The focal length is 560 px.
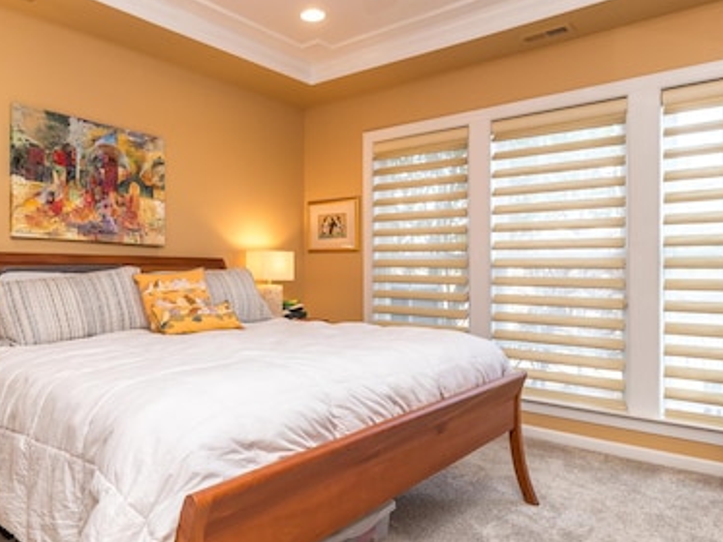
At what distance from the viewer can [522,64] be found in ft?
12.9

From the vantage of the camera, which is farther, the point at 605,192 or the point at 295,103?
the point at 295,103

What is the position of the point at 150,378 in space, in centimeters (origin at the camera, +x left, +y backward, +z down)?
(62, -160, 32)

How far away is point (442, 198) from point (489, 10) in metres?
1.29

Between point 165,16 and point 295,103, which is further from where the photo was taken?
point 295,103

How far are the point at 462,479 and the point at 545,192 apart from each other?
1.90 m

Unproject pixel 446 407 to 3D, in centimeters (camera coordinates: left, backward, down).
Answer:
(-30, -215, 50)

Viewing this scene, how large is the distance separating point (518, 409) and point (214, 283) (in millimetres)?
1841

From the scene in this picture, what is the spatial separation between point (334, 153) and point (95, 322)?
273 cm

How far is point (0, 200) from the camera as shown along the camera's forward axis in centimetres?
285

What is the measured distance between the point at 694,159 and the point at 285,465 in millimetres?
3010

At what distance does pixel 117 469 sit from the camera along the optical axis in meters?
1.28

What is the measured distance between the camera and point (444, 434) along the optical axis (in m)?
2.23

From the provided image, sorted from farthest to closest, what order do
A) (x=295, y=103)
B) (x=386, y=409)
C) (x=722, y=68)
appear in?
1. (x=295, y=103)
2. (x=722, y=68)
3. (x=386, y=409)

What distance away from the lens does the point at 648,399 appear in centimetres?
351

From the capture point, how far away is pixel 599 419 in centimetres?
367

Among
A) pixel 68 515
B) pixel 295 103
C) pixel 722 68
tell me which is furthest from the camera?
pixel 295 103

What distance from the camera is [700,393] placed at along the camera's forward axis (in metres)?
3.39

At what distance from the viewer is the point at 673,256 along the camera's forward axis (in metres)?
3.46

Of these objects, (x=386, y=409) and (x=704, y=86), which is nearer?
(x=386, y=409)

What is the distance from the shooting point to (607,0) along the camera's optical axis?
127 inches

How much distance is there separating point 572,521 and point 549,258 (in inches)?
68.2

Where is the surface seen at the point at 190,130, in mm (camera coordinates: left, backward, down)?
(1246, -3936, -1020)
